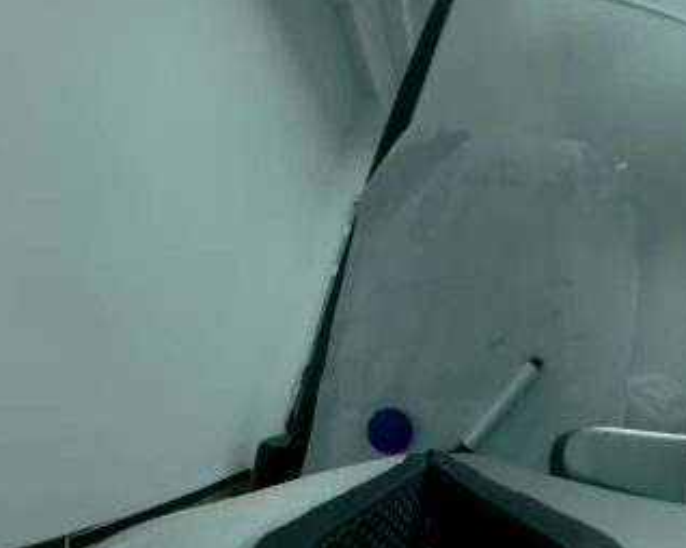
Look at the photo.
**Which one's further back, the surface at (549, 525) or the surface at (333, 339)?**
surface at (333, 339)

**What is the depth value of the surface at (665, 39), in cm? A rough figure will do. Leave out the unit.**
22

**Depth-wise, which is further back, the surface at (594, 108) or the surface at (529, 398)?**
surface at (594, 108)

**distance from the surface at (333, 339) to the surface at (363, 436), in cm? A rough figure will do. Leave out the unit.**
7

